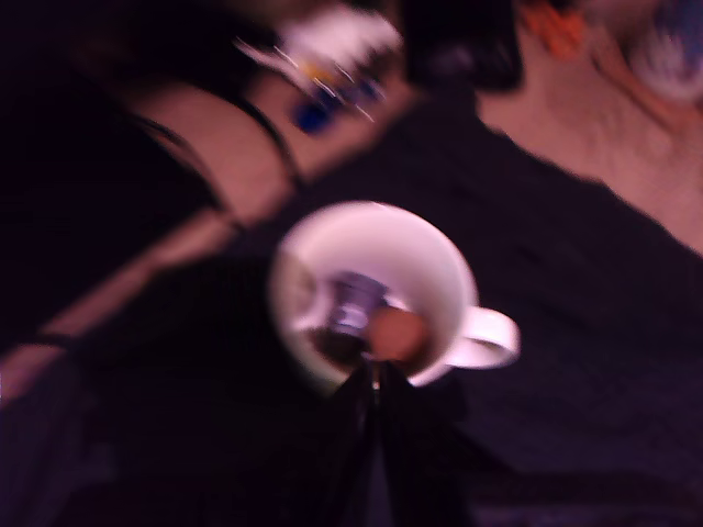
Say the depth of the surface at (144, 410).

238 mm.

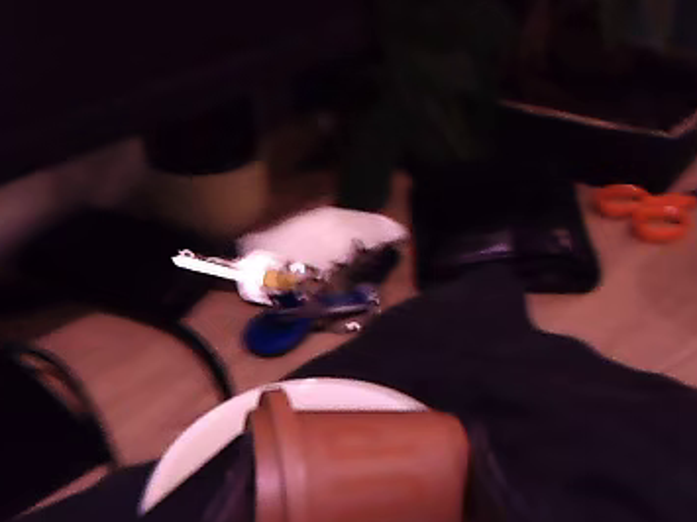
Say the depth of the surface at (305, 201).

501 mm.

